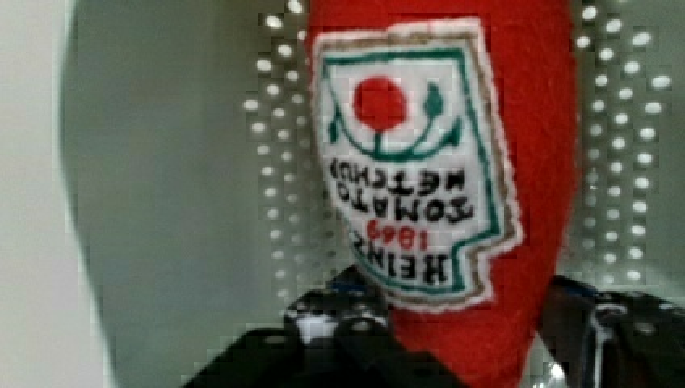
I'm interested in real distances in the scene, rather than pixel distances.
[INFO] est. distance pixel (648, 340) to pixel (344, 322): 6.5 centimeters.
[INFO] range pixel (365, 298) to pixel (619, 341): 5.9 centimeters.
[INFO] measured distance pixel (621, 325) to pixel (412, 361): 5.7 centimeters.
